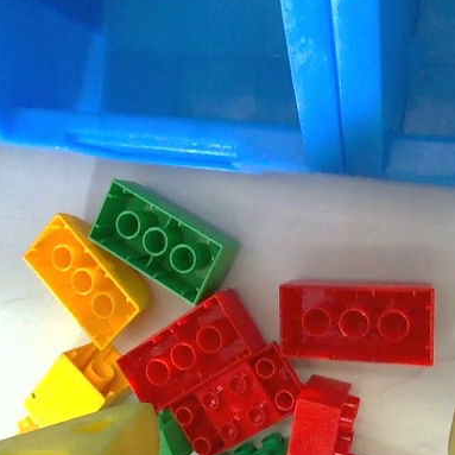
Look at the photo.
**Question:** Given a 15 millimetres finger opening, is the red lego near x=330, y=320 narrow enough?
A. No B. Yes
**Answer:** A

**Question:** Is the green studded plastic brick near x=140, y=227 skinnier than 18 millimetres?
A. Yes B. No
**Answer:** B

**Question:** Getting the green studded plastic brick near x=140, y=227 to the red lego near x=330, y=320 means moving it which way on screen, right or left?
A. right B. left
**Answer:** A

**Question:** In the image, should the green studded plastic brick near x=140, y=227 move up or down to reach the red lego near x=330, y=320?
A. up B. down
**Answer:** B

